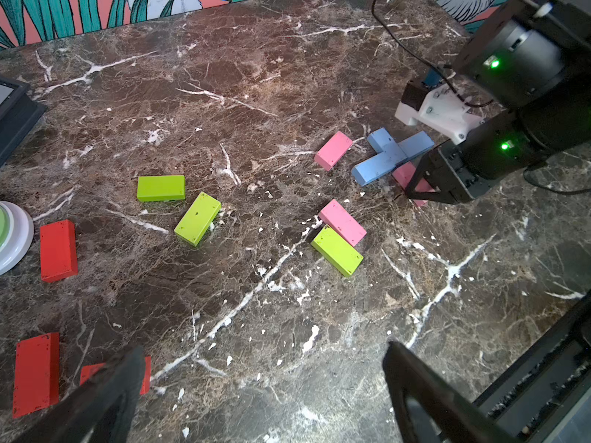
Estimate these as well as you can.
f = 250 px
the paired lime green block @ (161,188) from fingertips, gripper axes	13.0 cm to the left, 2.8 cm down and 23.9 cm forward
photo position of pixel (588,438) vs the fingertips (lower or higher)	lower
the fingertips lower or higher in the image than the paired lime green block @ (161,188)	lower
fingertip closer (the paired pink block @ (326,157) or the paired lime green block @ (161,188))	the paired lime green block
